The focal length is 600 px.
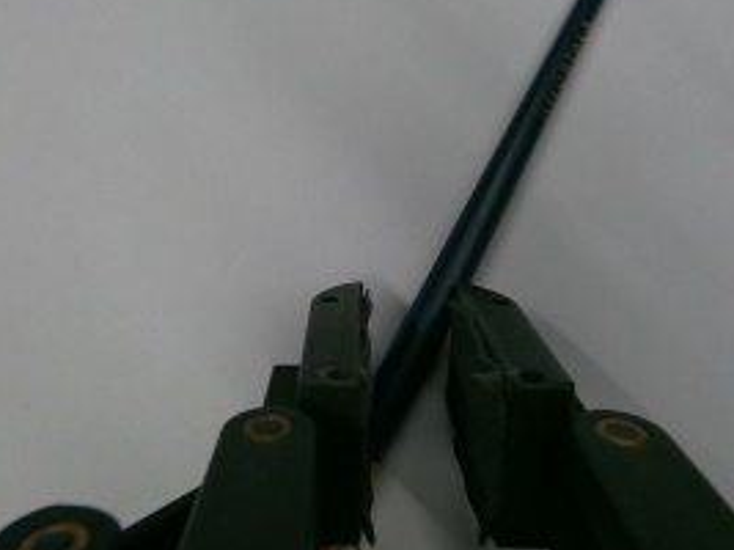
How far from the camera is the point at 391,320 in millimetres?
112

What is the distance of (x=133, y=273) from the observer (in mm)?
117

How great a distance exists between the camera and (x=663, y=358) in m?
0.111

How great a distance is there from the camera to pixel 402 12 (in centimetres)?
12.7

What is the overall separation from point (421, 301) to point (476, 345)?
3.3 cm

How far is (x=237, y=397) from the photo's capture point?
11.1 centimetres

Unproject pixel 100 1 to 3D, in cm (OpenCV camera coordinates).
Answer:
(-5.8, -6.0, 12.9)

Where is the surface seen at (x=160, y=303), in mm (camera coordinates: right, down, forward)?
(-40, 6, 115)

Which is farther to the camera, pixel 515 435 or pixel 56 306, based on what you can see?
pixel 56 306

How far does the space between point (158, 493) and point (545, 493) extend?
7.2 centimetres

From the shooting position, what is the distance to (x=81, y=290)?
4.58 inches

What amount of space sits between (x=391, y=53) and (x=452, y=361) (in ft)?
0.225

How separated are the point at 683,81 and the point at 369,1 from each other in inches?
2.60

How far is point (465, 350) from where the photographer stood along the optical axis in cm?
8.4

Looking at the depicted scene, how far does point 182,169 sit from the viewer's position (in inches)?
4.76

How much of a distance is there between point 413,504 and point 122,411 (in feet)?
0.187

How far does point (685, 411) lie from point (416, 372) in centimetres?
5.1

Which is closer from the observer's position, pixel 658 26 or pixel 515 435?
pixel 515 435

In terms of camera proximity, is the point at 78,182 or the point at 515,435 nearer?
the point at 515,435

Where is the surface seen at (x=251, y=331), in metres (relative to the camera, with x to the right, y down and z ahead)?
(-0.022, 0.011, 0.114)

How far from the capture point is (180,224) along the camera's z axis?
0.118 meters
